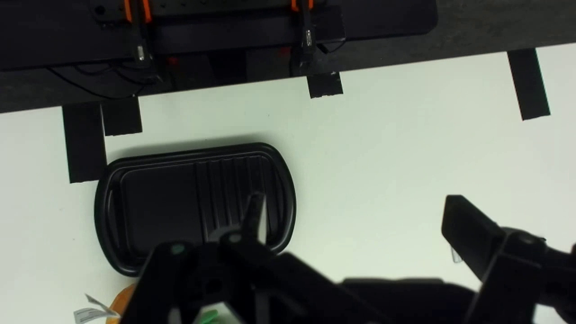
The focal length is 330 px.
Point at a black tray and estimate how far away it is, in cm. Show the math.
Pixel: (173, 196)
Endpoints: (95, 223), (293, 190)
Apparent size = √((293 - 95)² + (223 - 190)²) = 201 px
Real size ≈ 26.0 cm
Depth = focal length × real size / apparent size = 330 × 26.0 / 201 = 42.7 cm
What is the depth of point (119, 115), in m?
0.456
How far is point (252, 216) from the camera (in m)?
0.132
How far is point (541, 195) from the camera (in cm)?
52.0
